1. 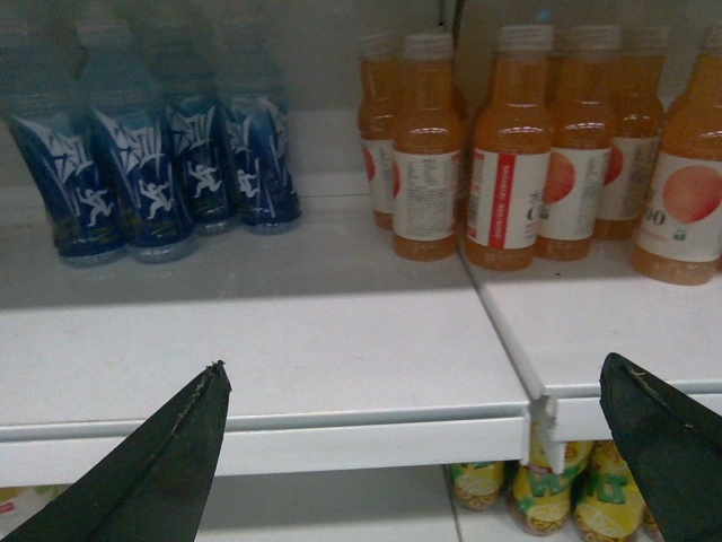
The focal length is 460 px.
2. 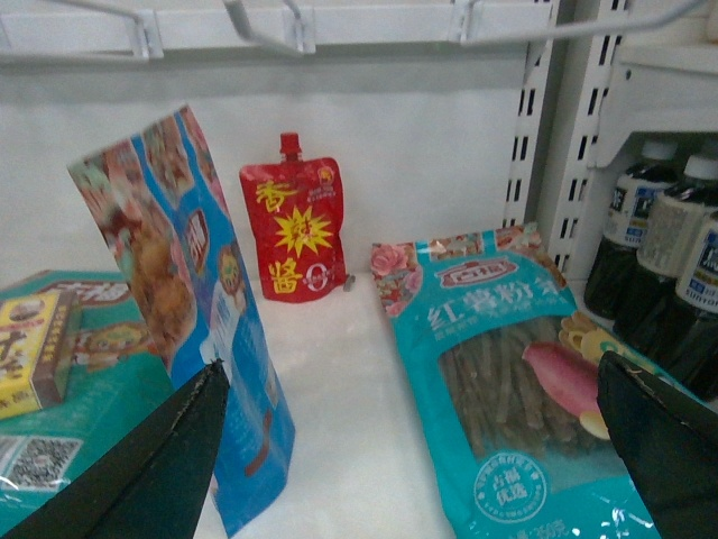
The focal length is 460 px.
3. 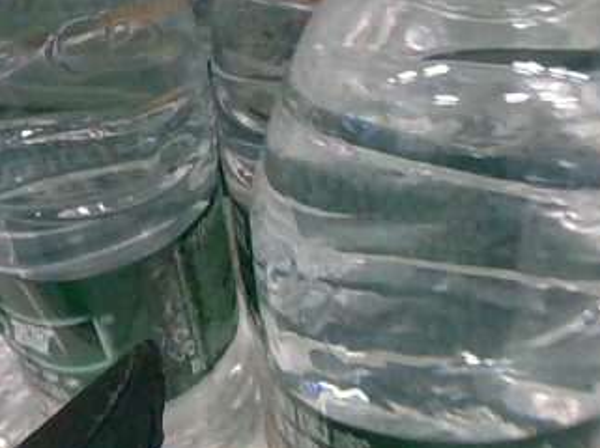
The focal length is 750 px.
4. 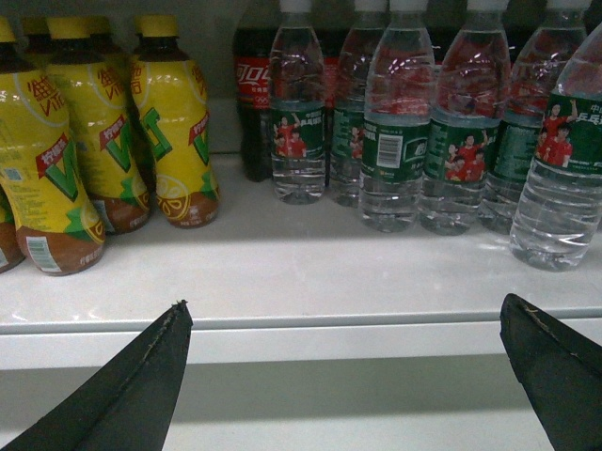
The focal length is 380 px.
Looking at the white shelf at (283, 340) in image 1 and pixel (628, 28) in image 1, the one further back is pixel (628, 28) in image 1.
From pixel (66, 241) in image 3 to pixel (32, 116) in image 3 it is 2.9cm.
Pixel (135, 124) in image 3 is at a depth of 15.3cm.
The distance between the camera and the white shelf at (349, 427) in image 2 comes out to 34.1cm.
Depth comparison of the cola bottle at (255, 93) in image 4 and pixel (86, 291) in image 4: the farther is the cola bottle at (255, 93) in image 4.
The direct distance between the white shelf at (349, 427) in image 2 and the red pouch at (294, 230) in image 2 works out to 21.4cm.
